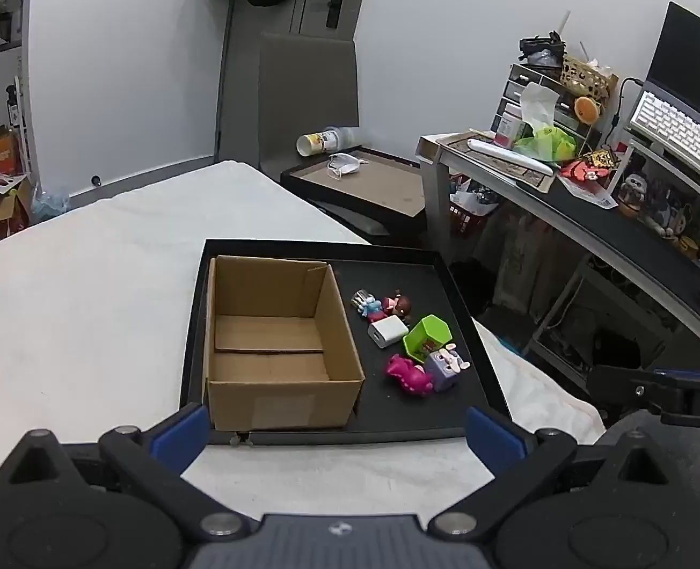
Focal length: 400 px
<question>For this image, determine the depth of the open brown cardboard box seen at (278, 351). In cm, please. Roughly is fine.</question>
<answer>Approx. 52 centimeters.</answer>
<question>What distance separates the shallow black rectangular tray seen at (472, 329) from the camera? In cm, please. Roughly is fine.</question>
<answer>Approx. 60 centimeters.</answer>
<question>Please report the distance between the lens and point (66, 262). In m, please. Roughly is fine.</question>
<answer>Approx. 0.58 meters.</answer>
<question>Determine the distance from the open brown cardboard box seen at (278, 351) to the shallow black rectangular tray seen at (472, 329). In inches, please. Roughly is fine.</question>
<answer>Approx. 12 inches.</answer>
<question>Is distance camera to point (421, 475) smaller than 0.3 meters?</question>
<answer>No.</answer>
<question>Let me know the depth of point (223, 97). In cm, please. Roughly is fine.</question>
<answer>Approx. 175 centimeters.</answer>
